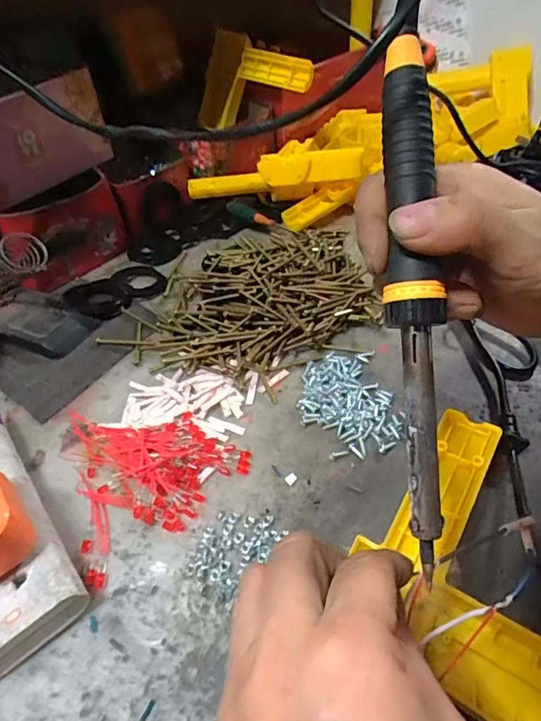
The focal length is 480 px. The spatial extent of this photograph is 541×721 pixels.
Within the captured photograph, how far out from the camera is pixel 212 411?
0.361 meters

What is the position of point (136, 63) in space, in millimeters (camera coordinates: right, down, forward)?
(-169, -375, 600)

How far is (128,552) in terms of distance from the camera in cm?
28.9

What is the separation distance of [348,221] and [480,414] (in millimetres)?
292

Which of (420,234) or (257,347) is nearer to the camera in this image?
(420,234)

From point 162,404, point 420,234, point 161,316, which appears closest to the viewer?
point 420,234

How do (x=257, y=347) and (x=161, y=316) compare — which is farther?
(x=161, y=316)

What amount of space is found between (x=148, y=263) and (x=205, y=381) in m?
0.203

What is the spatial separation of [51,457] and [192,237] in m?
0.304

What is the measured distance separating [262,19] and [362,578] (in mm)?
828

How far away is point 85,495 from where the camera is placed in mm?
318

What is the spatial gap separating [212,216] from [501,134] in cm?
39.2

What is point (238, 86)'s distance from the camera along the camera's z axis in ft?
1.941

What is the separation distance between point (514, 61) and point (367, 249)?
648 mm

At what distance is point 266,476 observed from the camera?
0.321 meters

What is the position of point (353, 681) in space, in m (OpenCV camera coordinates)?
(0.020, 0.079, 0.117)

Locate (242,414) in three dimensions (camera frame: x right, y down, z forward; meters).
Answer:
(-0.021, 0.040, 0.357)

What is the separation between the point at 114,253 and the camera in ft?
1.725

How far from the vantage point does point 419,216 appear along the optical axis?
175mm

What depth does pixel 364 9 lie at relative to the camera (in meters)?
0.675

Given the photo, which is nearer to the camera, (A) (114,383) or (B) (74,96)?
(A) (114,383)

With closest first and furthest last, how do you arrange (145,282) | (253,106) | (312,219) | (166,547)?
(166,547), (145,282), (312,219), (253,106)

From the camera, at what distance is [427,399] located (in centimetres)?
18.9
